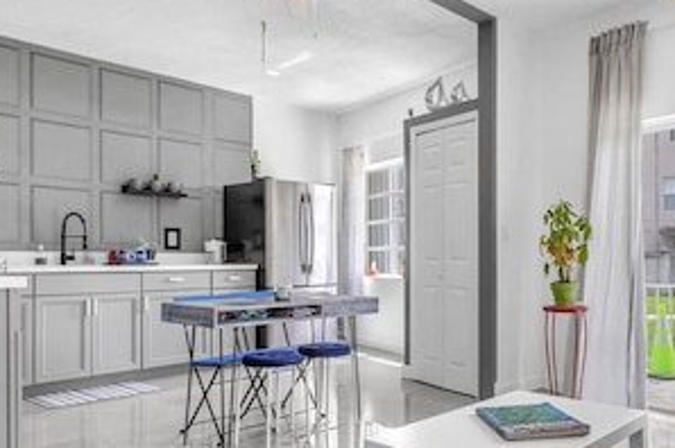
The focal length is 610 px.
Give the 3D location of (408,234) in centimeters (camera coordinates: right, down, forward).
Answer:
(64, 9, 521)

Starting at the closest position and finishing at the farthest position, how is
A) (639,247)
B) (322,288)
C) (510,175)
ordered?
(639,247) < (510,175) < (322,288)

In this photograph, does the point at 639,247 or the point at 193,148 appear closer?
the point at 639,247

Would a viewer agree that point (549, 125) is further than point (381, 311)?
No

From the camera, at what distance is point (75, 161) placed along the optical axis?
19.0ft

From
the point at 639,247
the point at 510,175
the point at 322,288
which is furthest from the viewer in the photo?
the point at 322,288

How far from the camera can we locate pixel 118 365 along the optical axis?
208 inches

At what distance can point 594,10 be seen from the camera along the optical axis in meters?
4.17

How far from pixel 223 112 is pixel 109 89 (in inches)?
42.2

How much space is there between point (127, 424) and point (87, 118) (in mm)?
2973

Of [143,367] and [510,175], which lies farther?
[143,367]

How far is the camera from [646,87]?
383 centimetres

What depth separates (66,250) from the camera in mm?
5685

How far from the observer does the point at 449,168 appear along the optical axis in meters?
4.80

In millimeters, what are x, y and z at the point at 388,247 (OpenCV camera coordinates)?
(609, 276, 6856)

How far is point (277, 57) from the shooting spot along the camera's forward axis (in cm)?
561

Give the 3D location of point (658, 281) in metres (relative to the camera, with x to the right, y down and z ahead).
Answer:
(2.20, 0.39, 3.88)

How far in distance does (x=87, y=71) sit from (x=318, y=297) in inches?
132

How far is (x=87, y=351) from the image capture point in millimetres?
5141

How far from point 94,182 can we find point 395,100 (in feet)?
9.75

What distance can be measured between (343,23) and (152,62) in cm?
201

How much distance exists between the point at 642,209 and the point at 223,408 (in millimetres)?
2958

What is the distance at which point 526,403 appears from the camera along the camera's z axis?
6.90ft
